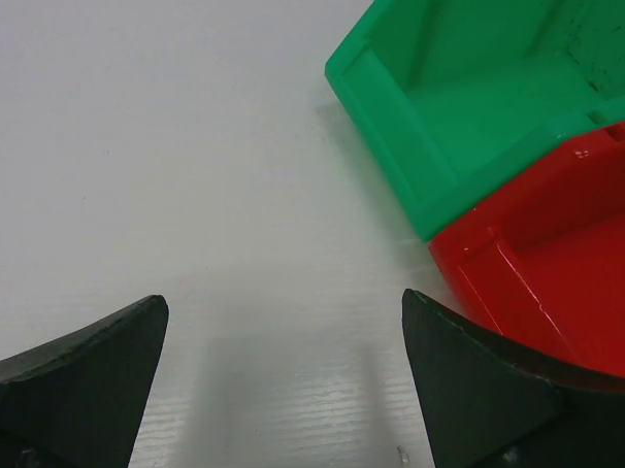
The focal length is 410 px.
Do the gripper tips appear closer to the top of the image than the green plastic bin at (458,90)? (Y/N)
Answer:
N.
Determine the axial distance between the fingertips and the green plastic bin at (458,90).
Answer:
16.7 cm.
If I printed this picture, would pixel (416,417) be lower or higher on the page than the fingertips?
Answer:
Lower.
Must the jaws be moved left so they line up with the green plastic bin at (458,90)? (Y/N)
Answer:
N.
